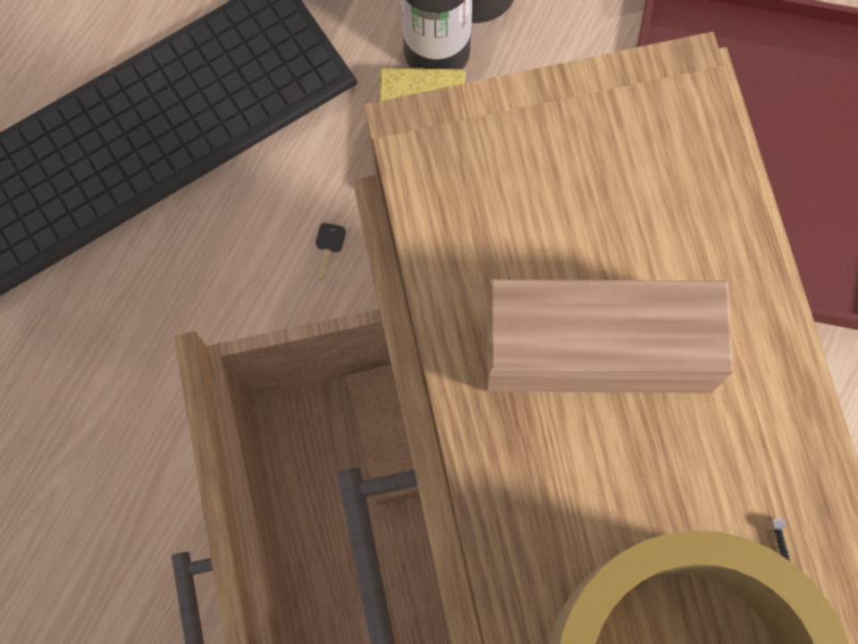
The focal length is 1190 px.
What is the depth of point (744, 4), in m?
1.072
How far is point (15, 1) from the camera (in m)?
1.092
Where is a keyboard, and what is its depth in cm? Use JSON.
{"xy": [157, 126], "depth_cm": 103.7}
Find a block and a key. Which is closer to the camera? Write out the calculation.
Block: pixel (608, 335), depth ~ 43.1 cm
Key: pixel (329, 243), depth ~ 102.0 cm
Compare the depths: 43.1 < 102.0
Closer: block
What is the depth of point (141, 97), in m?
1.045
